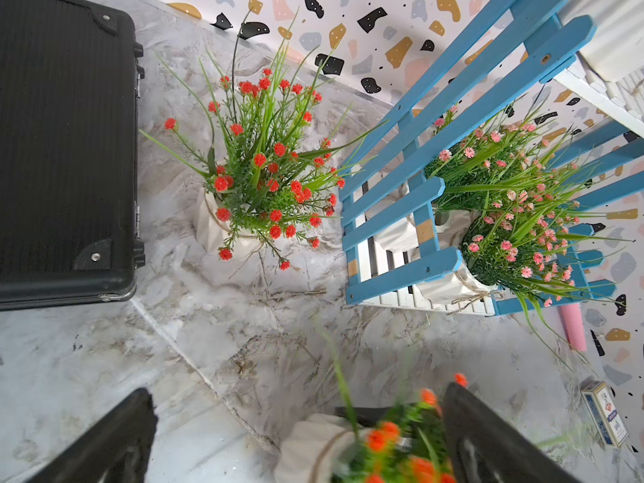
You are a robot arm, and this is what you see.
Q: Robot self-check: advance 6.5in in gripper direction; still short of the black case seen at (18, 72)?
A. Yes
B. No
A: A.
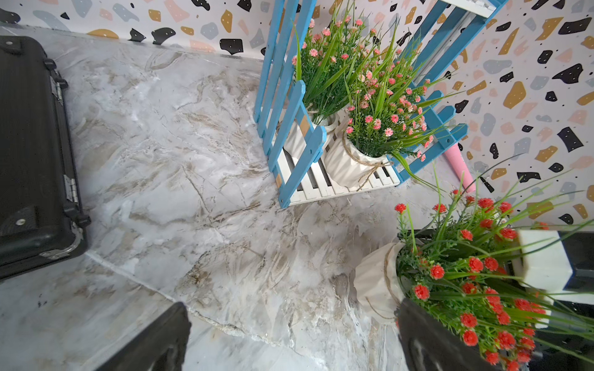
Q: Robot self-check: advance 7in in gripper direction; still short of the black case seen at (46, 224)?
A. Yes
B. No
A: B.
